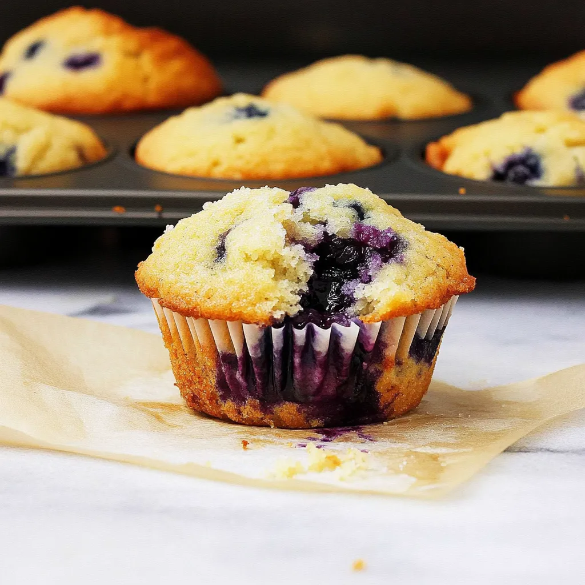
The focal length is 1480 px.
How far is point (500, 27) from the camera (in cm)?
61.3
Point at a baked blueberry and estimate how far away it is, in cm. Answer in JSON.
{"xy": [519, 168], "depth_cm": 45.6}
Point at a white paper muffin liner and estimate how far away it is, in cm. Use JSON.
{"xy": [303, 352], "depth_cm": 31.8}
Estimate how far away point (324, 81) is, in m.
0.560
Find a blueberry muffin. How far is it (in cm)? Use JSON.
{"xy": [301, 306], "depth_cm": 32.0}
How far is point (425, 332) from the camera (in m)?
0.329
